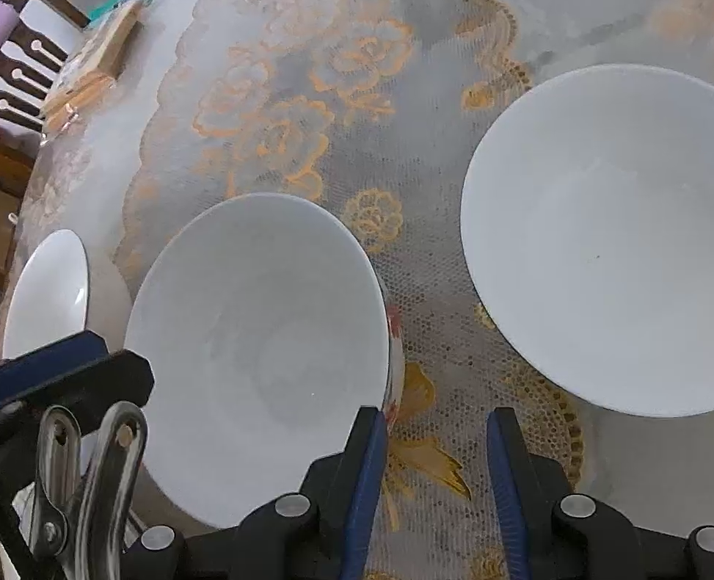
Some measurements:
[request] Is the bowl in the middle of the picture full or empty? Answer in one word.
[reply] Empty
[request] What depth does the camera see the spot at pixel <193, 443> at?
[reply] Approximately 17.4 centimetres
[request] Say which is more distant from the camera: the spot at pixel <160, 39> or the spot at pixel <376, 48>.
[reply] The spot at pixel <160, 39>
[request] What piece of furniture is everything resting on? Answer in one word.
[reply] Table
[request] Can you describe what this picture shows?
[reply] White bowls sit on a lacy tablecloth with golden floral designs, with dark, blue-lined gripper fingers and a metal clip in the foreground.
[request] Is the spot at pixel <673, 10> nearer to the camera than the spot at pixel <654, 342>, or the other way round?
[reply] The spot at pixel <654, 342>
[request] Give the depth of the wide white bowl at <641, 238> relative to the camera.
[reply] Approximately 14.7 centimetres
